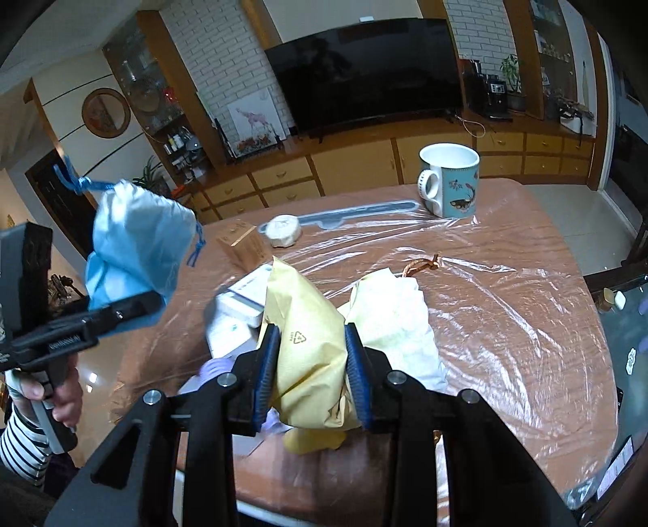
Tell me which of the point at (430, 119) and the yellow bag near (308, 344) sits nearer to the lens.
yellow bag near (308, 344)

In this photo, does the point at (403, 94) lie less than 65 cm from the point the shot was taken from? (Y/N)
N

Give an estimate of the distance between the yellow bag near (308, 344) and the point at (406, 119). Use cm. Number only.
193.3

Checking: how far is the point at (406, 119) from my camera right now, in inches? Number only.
58.5

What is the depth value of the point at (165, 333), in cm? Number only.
34.0

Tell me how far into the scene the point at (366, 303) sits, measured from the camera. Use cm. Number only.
13.4

